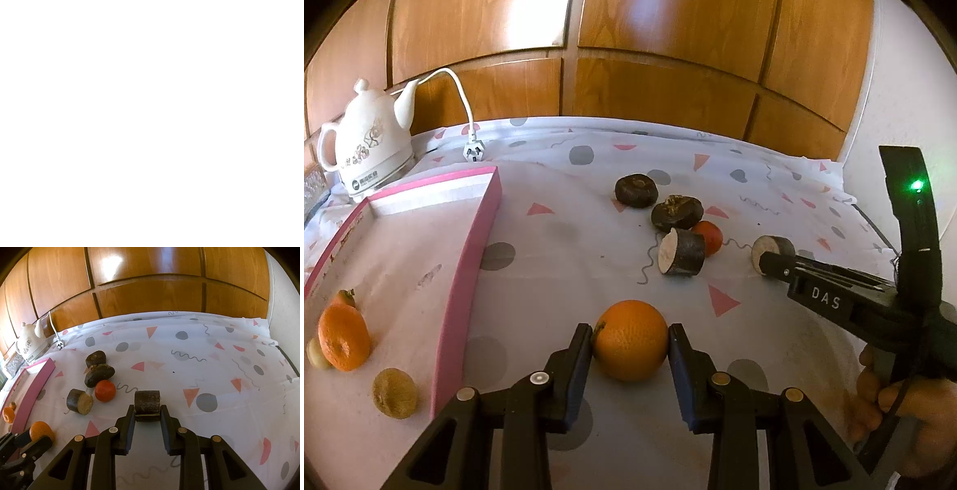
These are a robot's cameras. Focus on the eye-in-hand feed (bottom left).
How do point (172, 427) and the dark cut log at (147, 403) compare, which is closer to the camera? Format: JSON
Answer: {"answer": "point (172, 427)"}
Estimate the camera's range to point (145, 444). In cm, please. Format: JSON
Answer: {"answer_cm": 10.6}
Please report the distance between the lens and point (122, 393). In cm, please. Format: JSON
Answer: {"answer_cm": 16.1}
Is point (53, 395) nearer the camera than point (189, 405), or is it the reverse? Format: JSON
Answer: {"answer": "point (189, 405)"}
